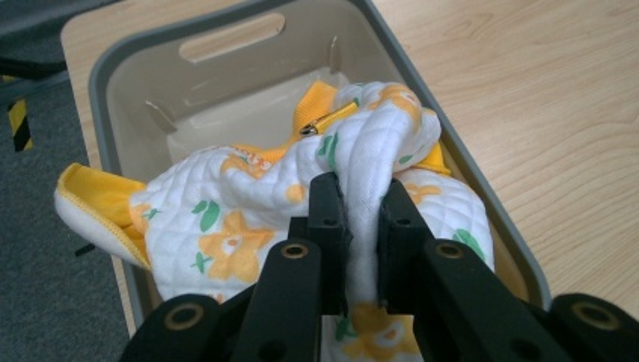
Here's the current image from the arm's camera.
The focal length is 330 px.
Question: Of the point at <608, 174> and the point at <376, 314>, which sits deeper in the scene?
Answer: The point at <608, 174>

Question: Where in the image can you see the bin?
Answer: <113, 83>

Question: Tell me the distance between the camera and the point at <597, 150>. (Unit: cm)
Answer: 28.1 centimeters

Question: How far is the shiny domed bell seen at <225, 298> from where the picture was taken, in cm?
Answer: Not in the image

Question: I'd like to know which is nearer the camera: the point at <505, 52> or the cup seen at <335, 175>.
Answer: No cup visible

